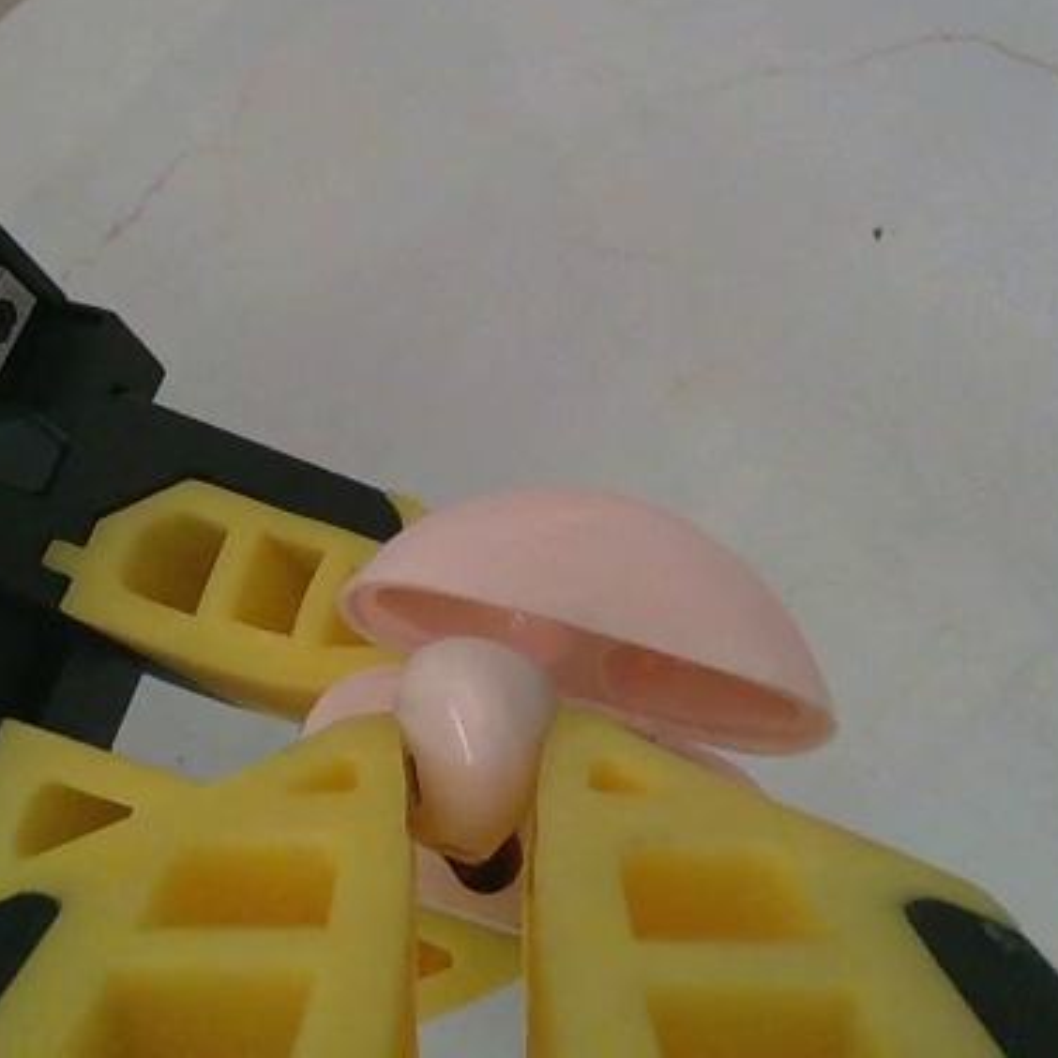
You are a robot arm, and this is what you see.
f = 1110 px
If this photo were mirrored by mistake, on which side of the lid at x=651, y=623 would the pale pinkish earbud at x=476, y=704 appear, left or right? right
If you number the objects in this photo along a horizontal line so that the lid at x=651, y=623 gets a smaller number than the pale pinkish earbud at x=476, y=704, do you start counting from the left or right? right
